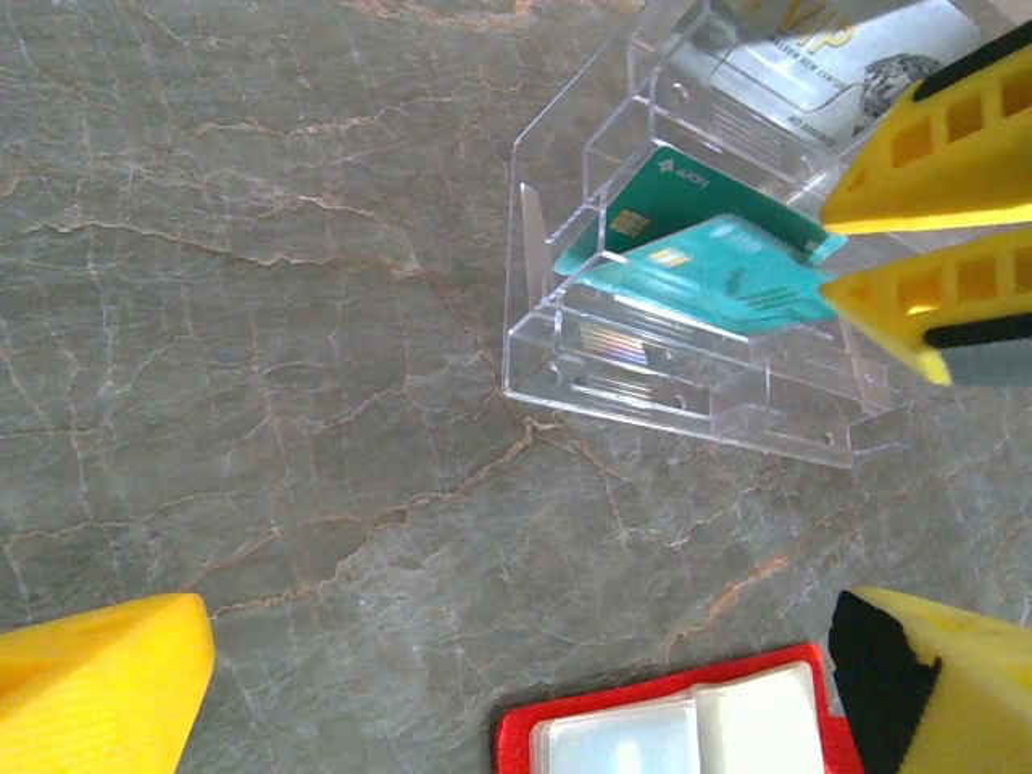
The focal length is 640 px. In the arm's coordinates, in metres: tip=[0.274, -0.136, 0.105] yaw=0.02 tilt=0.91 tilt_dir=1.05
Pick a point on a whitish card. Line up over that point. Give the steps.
Whitish card: at (823, 79)
Going straight down, the gripper lands at: (326, 606)
Offset right in the image ≈ 0.120 m
Offset up in the image ≈ 0.159 m
Image right, in the arm's axes = (cos(yaw), sin(yaw)) = (cos(0.02), sin(0.02)) = (1.000, 0.020)
Image up, in the arm's axes = (-sin(yaw), cos(yaw)) = (-0.020, 1.000)
Move = offset right × image right + offset up × image up = 0.120 × (1.000, 0.020) + 0.159 × (-0.020, 1.000) = (0.117, 0.161) m
New position = tip + move = (0.274, -0.136) + (0.117, 0.161) = (0.391, 0.025) m
Length of the move = √(0.117² + 0.161²) = 0.199 m
Lined up before the move (within 0.02 m)? 0.199 ≥ 0.02, so no
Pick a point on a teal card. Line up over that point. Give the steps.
Teal card: at (726, 274)
Going straight down, the gripper lands at: (326, 606)
Offset right in the image ≈ 0.095 m
Offset up in the image ≈ 0.094 m
Image right, in the arm's axes = (cos(yaw), sin(yaw)) = (cos(0.02), sin(0.02)) = (1.000, 0.020)
Image up, in the arm's axes = (-sin(yaw), cos(yaw)) = (-0.020, 1.000)
Move = offset right × image right + offset up × image up = 0.095 × (1.000, 0.020) + 0.094 × (-0.020, 1.000) = (0.093, 0.096) m
New position = tip + move = (0.274, -0.136) + (0.093, 0.096) = (0.367, -0.040) m
Length of the move = √(0.093² + 0.096²) = 0.134 m
Lined up before the move (within 0.02 m)? 0.134 ≥ 0.02, so no
